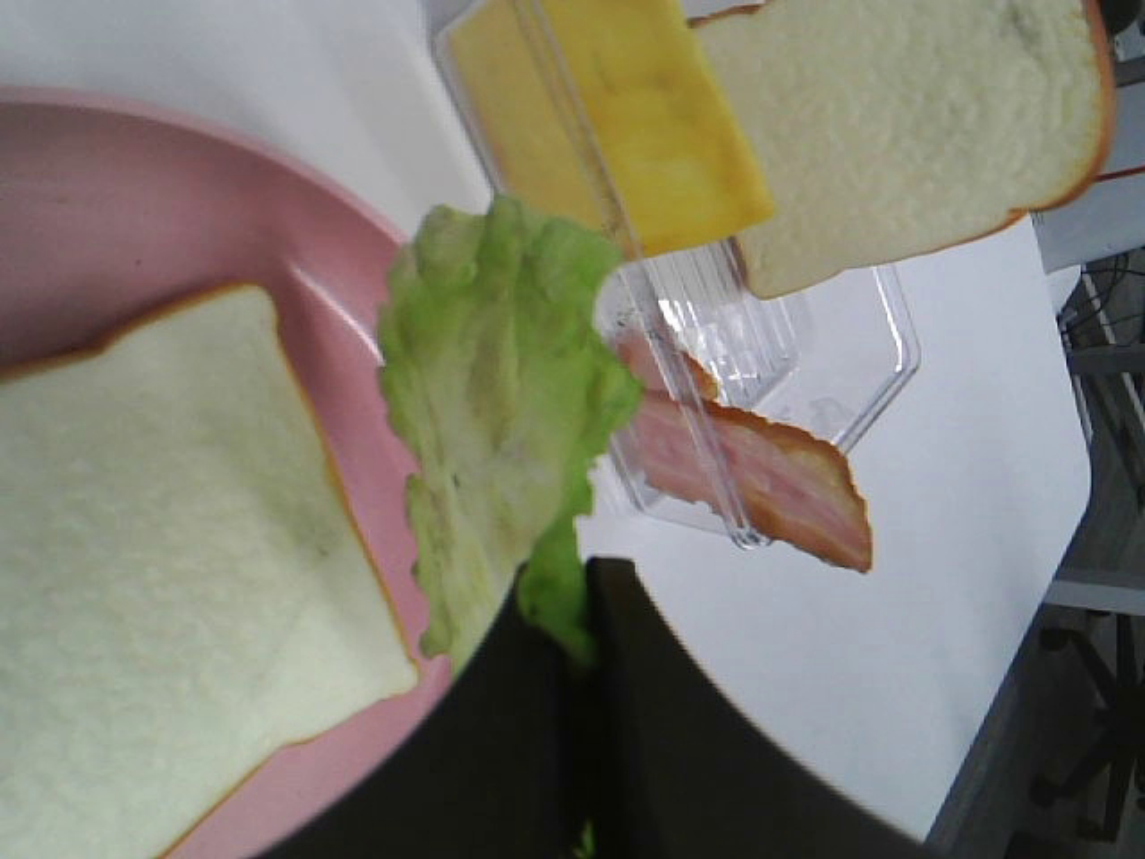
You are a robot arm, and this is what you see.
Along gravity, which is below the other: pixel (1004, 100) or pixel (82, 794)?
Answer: pixel (82, 794)
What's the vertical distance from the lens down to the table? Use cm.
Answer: 22.0
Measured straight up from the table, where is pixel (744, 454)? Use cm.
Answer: 6.3
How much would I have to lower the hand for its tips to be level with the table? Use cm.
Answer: 12.9
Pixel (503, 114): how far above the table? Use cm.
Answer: 1.9
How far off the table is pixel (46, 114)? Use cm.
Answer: 3.0
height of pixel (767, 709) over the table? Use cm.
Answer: 0.0
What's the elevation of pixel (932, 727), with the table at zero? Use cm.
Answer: 0.0
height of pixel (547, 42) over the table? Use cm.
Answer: 5.0
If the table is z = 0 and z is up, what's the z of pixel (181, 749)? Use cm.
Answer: 3.1
